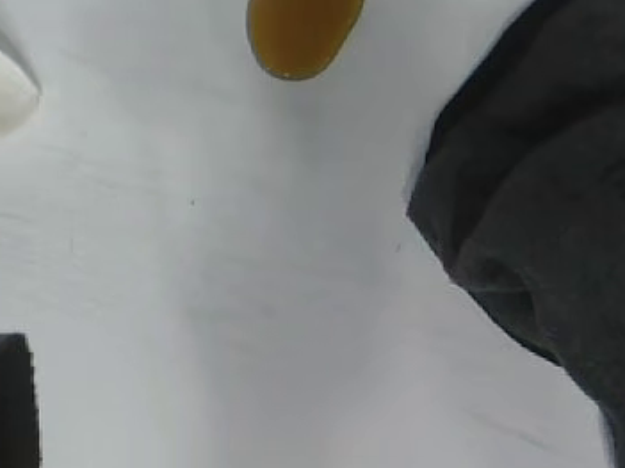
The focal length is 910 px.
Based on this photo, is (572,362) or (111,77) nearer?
(572,362)

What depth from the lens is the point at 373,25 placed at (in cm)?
31.0

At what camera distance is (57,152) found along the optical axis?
37.3cm

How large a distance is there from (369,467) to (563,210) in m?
0.122

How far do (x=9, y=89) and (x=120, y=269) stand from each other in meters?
0.084

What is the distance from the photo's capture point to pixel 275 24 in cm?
32.3

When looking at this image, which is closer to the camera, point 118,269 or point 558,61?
point 558,61

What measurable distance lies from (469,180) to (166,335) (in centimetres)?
14.1

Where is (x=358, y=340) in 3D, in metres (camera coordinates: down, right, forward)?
(0.037, 0.016, 0.323)

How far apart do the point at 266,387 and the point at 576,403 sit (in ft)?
0.365

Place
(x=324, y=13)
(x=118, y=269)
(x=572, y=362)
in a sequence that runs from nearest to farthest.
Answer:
(x=572, y=362) → (x=324, y=13) → (x=118, y=269)

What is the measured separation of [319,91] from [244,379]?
110 mm

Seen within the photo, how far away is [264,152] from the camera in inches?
13.11

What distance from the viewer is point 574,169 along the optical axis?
267 mm

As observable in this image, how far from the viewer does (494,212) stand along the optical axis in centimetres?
25.6

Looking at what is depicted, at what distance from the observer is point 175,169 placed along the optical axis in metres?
0.350

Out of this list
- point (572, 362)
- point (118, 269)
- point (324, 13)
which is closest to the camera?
point (572, 362)

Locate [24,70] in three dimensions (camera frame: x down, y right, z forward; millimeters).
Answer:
(-67, -117, 375)

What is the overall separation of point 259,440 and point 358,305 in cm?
6.5

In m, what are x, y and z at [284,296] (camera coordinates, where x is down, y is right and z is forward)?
(0.022, -0.010, 0.334)

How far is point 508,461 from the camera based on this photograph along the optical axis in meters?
0.304

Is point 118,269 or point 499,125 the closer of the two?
point 499,125

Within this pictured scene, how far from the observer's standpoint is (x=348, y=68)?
1.034 ft
